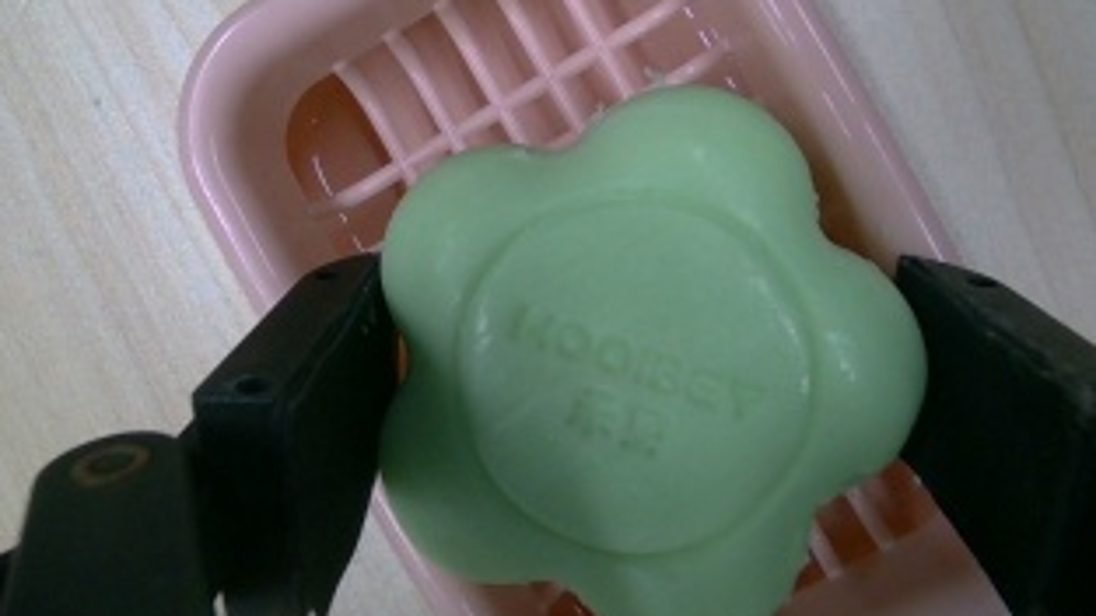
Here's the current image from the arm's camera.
What's the depth of the green flower-shaped soap bar near (663, 386) in this frame?
6.7 cm.
What's the actual width across the green flower-shaped soap bar near (663, 386)?
4.8 cm.
